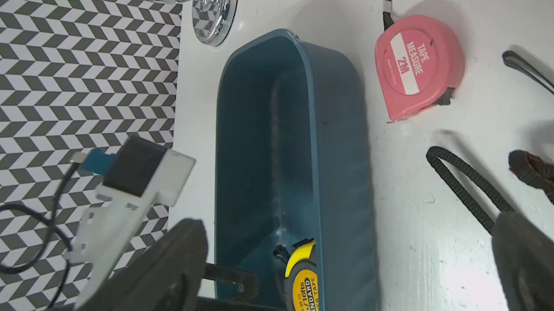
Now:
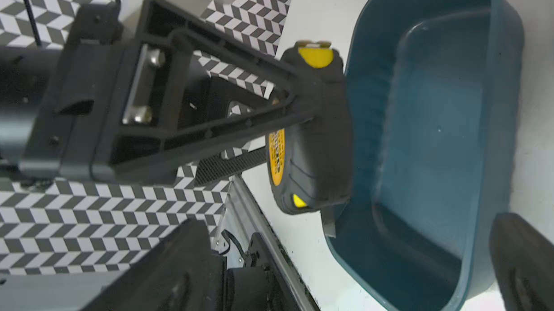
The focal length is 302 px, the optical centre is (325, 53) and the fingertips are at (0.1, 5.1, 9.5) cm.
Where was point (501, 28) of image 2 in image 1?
[318, 98]
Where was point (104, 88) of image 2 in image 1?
out of view
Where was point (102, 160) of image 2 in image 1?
out of view
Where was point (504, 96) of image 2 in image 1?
[343, 158]
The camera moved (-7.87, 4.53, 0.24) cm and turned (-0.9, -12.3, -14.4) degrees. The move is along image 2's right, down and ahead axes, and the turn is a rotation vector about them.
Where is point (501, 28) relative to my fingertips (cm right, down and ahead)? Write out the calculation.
Same point in image 1: (318, 98)
Lens distortion: small
Corrected for the turn = (318, 98) rotated by (0.9, 12.3, 14.4) degrees = (372, 99)
Parallax in x = 372 - 501 = -129 px
Pixels from centre = 372 - 325 = 47 px
Depth = (focal length * move right - pixels from centre * move ahead) / parallax = (302 * (-7.87) - 47 * 0.24) / (-129) = (-2376.74 - 11.28) / (-129) = -2388.02 / (-129) = 18.5 cm
Right of the camera = (x - centre x) * depth / focal length = (501 - 325) * 18.5 / 302 = 10.8 cm
Down from the camera = (y - centre y) * depth / focal length = (28 - 53) * 18.5 / 302 = -1.5 cm
Offset = (right, down, depth) - fingertips = (10.8, -1.5, 18.5) - (0.1, 5.1, 9.5) = (10.7, -6.6, 9.0) cm
Would closing now pinch that exact spot? no
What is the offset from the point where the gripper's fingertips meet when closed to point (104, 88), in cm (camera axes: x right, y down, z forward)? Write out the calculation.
Same point in image 1: out of view, so can't triangulate
Depth by eye: about 10.7 cm
Right of the camera = (x - centre x) * depth / focal length = (104 - 325) * 10.7 / 302 = -7.8 cm
Down from the camera = (y - centre y) * depth / focal length = (88 - 53) * 10.7 / 302 = 1.2 cm
Offset = (right, down, depth) - fingertips = (-7.8, 1.2, 10.7) - (0.1, 5.1, 9.5) = (-7.9, -3.9, 1.2) cm
Would closing now pinch that exact spot? no
